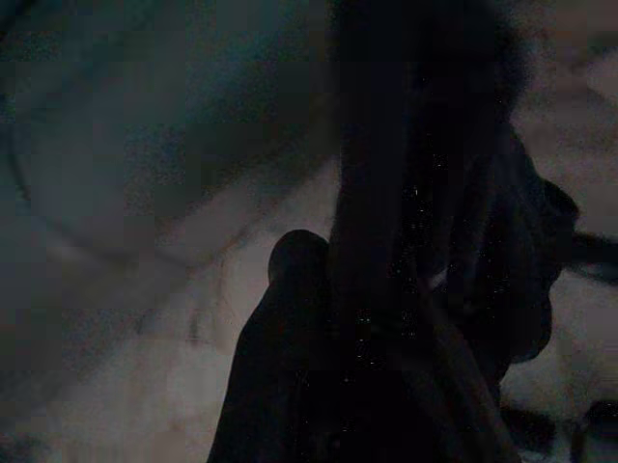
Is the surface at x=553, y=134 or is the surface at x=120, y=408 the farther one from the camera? The surface at x=120, y=408
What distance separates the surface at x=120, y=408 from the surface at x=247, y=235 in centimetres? ~45.2 cm
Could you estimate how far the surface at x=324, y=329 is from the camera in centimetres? ~6.1 cm
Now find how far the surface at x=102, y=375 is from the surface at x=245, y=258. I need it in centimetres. ~41.9 cm
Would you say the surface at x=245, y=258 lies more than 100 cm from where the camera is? No
